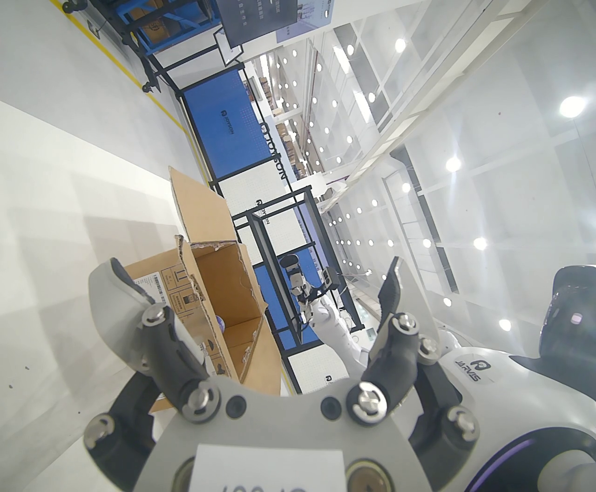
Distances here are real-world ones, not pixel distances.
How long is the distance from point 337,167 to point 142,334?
6.424 meters

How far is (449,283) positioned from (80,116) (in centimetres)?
638.9

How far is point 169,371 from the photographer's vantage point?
6.8 cm

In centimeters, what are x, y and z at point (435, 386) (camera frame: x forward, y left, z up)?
(7.2, -5.1, -4.6)

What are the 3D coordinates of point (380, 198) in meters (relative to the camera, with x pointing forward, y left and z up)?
(5.897, -2.543, 1.382)

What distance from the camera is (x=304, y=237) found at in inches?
131.95

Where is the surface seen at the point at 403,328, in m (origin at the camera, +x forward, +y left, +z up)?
(0.078, -0.042, -0.028)

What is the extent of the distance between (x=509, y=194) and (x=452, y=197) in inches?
36.51

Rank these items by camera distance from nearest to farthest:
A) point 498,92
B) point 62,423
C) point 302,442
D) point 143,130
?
point 302,442
point 62,423
point 143,130
point 498,92

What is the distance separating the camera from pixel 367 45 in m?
3.794

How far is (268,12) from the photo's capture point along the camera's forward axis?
7.090ft

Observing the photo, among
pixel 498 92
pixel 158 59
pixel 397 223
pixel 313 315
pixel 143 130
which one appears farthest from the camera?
pixel 397 223

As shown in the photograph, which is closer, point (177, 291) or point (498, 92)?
point (177, 291)

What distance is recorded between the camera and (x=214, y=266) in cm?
60.3

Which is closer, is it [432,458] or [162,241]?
[432,458]

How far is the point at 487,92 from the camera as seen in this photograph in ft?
10.510

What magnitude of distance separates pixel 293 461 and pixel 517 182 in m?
5.019

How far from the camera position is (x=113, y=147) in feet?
4.870

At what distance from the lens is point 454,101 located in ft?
12.030

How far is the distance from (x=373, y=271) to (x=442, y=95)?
4394 mm

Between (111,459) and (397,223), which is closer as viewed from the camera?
(111,459)

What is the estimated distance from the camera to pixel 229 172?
3.408 metres

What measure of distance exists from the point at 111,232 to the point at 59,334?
0.204 meters
